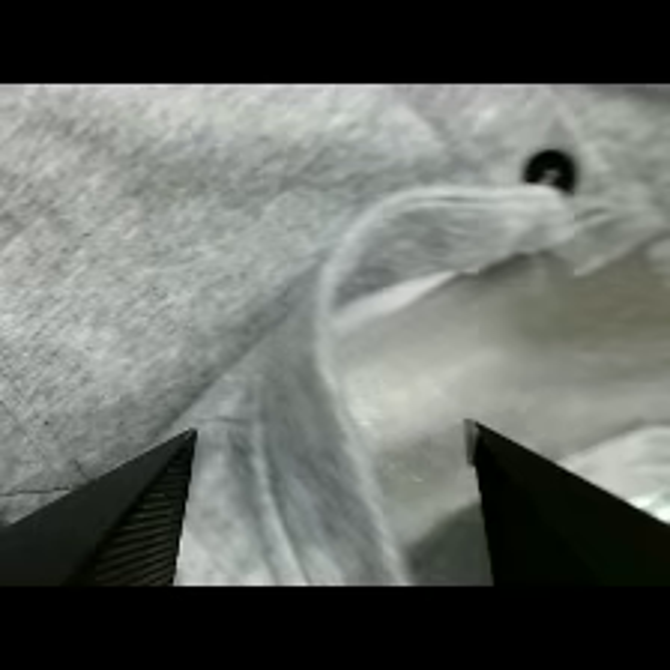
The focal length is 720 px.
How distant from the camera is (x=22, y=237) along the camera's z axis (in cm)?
20.9

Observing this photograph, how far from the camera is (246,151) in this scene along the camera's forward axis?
21.9cm

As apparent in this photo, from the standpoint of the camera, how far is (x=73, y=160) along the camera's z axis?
0.207 meters

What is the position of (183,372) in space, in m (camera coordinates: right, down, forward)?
(-0.042, 0.009, 0.235)

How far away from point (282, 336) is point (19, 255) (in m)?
0.084

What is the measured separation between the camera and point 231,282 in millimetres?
230

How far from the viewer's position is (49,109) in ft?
0.659

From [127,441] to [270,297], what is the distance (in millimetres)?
67

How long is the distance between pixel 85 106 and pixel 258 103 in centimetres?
5.0

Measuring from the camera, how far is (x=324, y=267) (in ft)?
0.775

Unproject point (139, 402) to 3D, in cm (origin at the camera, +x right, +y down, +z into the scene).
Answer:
(-5.7, 1.8, 23.3)

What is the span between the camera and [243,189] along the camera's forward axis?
22.2cm

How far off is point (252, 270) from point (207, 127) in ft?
0.151

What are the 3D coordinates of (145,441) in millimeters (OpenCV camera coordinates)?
(-56, 32, 238)

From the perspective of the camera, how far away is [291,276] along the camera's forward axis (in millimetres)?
235

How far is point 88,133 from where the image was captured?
206mm

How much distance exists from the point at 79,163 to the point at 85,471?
0.323ft
